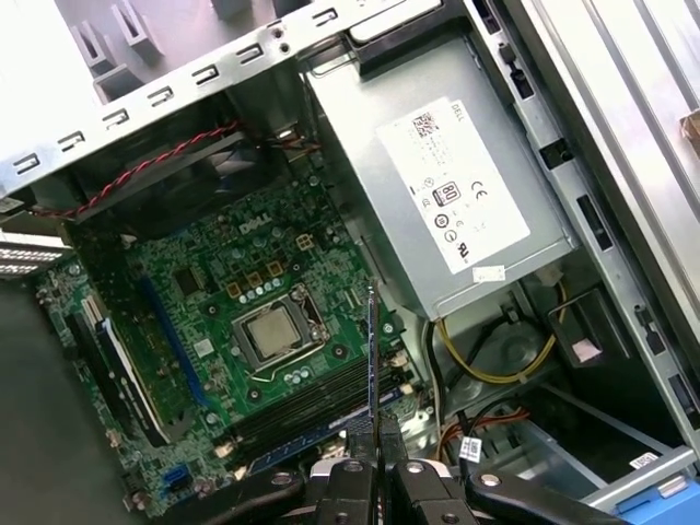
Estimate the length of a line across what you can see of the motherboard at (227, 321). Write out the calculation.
Real span ≈ 24.4 cm
Endpoints: (83, 383), (365, 263)
Apparent span = √((365 - 83)² + (383 - 263)²) = 306 px
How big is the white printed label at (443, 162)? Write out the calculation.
Real span ≈ 7.8 cm
Endpoints: (416, 110), (492, 254)
Apparent span = √((492 - 416)² + (254 - 110)²) = 163 px
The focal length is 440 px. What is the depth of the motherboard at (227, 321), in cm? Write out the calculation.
Depth = focal length × real span / apparent span = 440 × 24.4 / 306 = 35.1 cm
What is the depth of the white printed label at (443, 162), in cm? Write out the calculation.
Depth = focal length × real span / apparent span = 440 × 7.8 / 163 = 21.1 cm
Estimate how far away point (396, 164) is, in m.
0.207
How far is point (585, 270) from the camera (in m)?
0.219
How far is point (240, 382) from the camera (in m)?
0.343
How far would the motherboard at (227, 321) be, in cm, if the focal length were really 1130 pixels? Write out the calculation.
Depth = focal length × real span / apparent span = 1130 × 24.4 / 306 = 90.1 cm
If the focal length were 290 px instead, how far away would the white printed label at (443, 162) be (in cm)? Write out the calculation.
Depth = focal length × real span / apparent span = 290 × 7.8 / 163 = 13.9 cm
